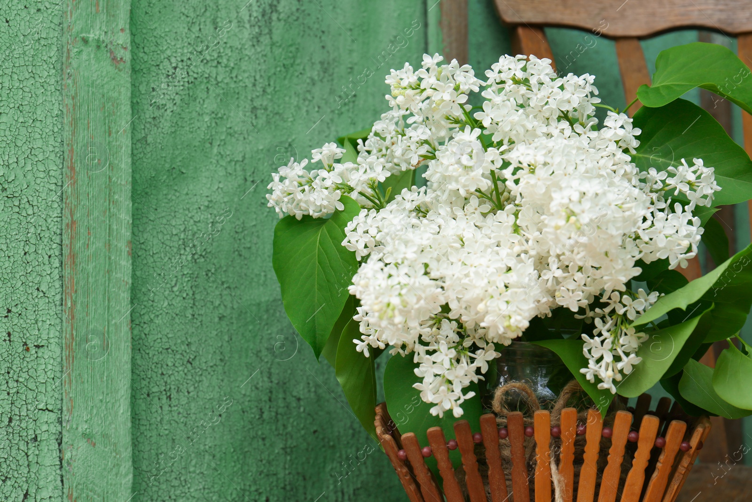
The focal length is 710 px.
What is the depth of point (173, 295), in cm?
48.4
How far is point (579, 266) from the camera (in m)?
0.355
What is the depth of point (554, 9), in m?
0.624
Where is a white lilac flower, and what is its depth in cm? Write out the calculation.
Position in the image: (500, 219)
Edges: (270, 204), (699, 227)
Size in the image = √((699 - 270)² + (227 - 204)²) = 430 px
Actual size ≈ 22.2 cm
Depth = focal length · actual size / size in the image = 710 · 22.2 / 430 = 36.7 cm
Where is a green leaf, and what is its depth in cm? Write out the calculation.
Position in the image: (315, 271)
Edges: (317, 357), (342, 195)
Size in the image = √((342 - 317)² + (357 - 195)²) = 164 px
Actual size ≈ 9.7 cm
Depth = focal length · actual size / size in the image = 710 · 9.7 / 164 = 42.0 cm
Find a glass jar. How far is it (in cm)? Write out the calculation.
Position in the image: (530, 375)
Edges: (496, 364), (566, 385)
Size in the image = √((566 - 496)² + (385 - 364)²) = 73 px
Actual size ≈ 4.1 cm
Depth = focal length · actual size / size in the image = 710 · 4.1 / 73 = 39.9 cm
